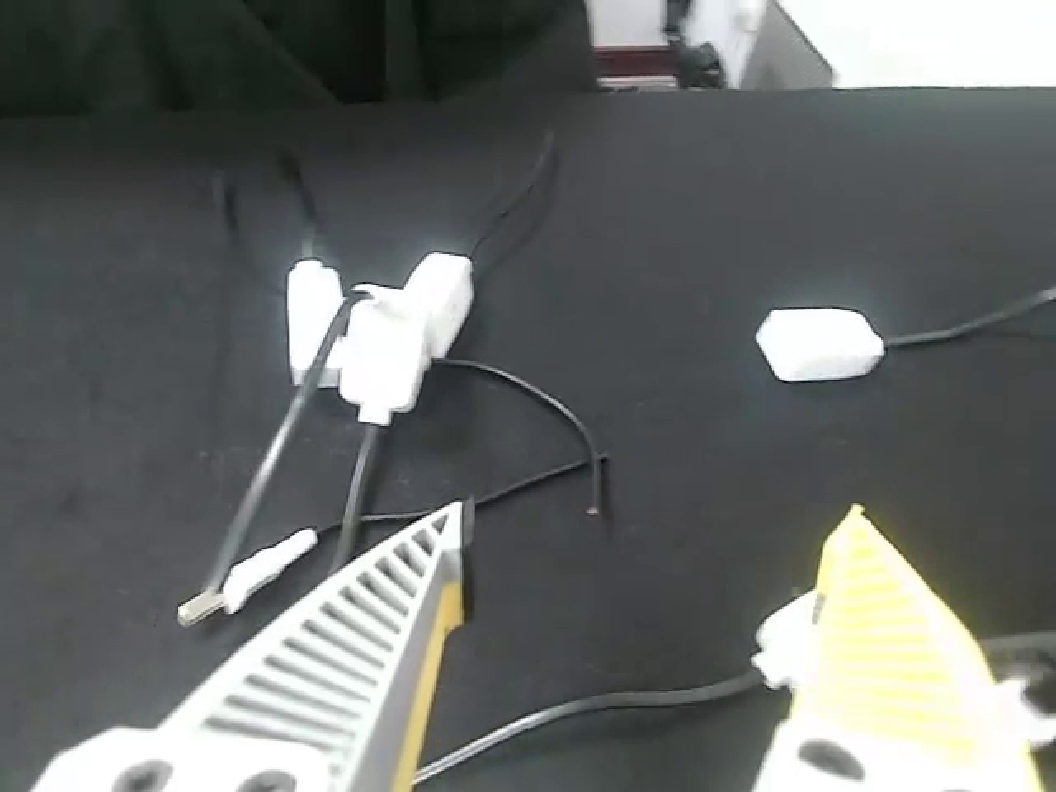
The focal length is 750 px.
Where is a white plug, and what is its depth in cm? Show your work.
Location: (809, 345)
Opposite edges: (758, 344), (883, 344)
Apparent span = 883 - 758 = 125 px
True span ≈ 5.4 cm
Distance = focal length * true span / apparent span = 750 * 5.4 / 125 = 32.4 cm
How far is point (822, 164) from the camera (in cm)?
42.1
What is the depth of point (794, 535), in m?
0.297
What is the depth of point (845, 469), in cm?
31.4
